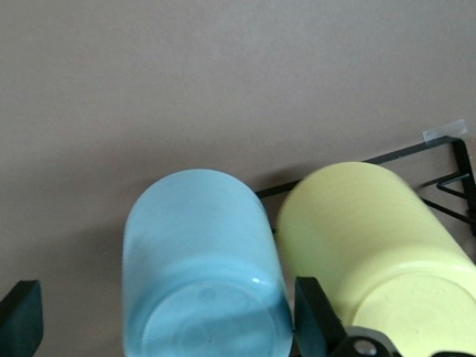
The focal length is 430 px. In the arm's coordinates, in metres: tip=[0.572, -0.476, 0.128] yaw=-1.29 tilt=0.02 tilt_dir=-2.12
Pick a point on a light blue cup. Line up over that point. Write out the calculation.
Light blue cup: at (207, 321)
Spot straight below the gripper: (170, 286)
Offset right in the picture: about 0.014 m
Offset up in the picture: about -0.003 m
Picture right, in the arm's axes = (cos(yaw), sin(yaw)) = (cos(-1.29), sin(-1.29)) = (0.277, -0.961)
Picture up, in the arm's axes = (-sin(yaw), cos(yaw)) = (0.961, 0.277)
Move = offset right * picture right + offset up * picture up = 0.014 * (0.277, -0.961) + (-0.003) * (0.961, 0.277) = (0.001, -0.014) m
Goal = tip + move = (0.572, -0.476) + (0.001, -0.014) = (0.573, -0.490) m
Distance to move = sqrt(0.001^2 + (-0.014)^2) = 0.014 m
Lined up to begin with (within 0.02 m)? 0.014 < 0.02, so yes
